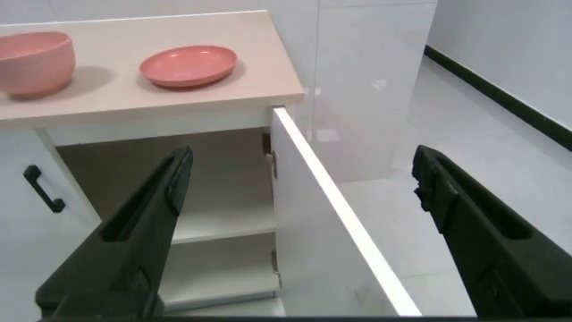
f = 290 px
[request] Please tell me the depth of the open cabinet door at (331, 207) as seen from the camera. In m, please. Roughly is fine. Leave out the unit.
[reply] 0.31
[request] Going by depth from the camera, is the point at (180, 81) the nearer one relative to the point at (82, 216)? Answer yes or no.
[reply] Yes.
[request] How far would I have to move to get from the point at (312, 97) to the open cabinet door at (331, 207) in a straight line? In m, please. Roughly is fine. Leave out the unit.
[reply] 0.88
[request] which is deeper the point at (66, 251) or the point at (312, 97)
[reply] point at (312, 97)
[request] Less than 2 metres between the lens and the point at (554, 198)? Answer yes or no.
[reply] Yes.
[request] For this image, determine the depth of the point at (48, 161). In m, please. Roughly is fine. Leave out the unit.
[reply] 0.48
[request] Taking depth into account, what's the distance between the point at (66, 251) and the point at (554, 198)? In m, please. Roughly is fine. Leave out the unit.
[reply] 1.77
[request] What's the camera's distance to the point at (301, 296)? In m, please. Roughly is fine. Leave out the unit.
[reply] 0.56
